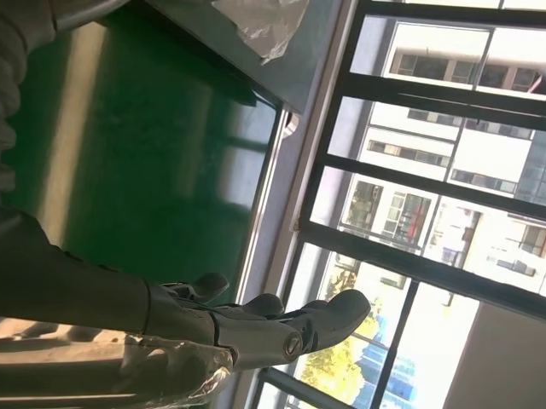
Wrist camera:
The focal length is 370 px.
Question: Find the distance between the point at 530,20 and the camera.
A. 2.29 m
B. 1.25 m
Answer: A

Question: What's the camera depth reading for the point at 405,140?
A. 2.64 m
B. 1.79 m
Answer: A

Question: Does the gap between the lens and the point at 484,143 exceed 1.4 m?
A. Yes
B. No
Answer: A

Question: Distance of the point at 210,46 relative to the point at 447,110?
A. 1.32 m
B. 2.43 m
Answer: B

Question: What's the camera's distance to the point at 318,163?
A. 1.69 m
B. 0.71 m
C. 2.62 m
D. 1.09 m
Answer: C

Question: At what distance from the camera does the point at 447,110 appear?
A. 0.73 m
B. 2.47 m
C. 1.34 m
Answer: B

